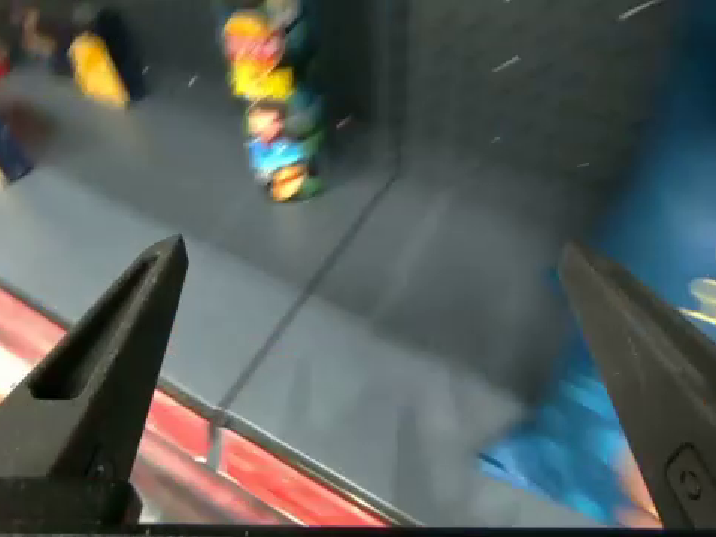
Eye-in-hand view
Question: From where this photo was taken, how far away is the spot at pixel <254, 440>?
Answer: 33.3 cm

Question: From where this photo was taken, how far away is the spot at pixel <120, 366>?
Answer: 8.3 cm

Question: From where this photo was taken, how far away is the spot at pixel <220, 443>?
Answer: 34.8 cm

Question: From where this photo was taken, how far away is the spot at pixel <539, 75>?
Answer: 35.3 cm

